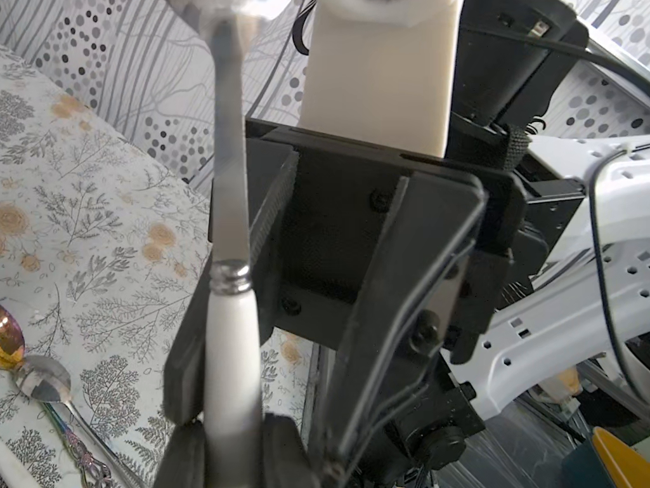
Please give distance of the spot at (427, 96) from the spot at (357, 171). (in cm) 2.8 cm
distance camera the spot at (621, 263)
(in cm) 39.6 cm
For this image, determine the depth of the spot at (219, 405). (in cm) 8.4 cm
Work out how far the spot at (425, 196) is from the camera's viewpoint. (in cm) 12.2 cm
